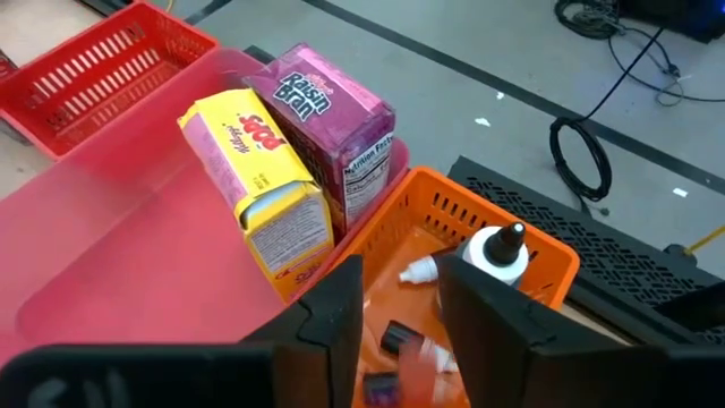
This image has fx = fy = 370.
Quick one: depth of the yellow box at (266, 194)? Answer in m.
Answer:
0.149 m
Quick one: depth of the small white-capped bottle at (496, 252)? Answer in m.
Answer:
0.162 m
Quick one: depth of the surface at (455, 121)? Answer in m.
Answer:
1.452 m
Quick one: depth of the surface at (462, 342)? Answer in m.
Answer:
0.086 m
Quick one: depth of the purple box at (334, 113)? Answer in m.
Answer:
0.173 m
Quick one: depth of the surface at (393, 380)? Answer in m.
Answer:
0.204 m
